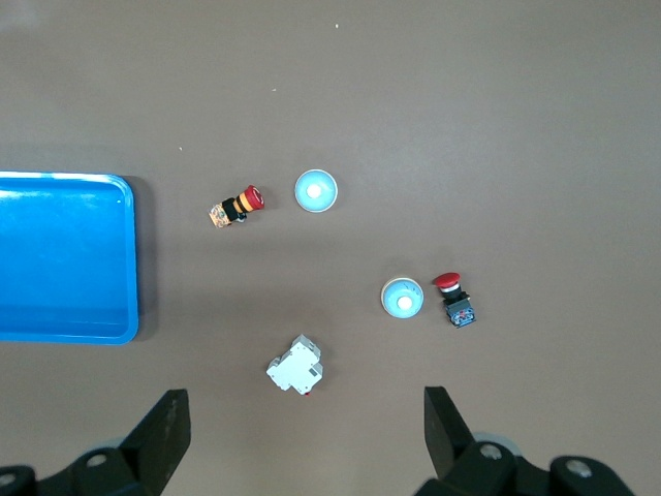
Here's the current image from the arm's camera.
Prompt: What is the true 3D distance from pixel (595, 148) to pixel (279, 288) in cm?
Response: 51.9 cm

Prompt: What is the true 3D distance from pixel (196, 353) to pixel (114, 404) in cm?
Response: 17.3 cm

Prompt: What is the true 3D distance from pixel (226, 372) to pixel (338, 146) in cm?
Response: 40.2 cm

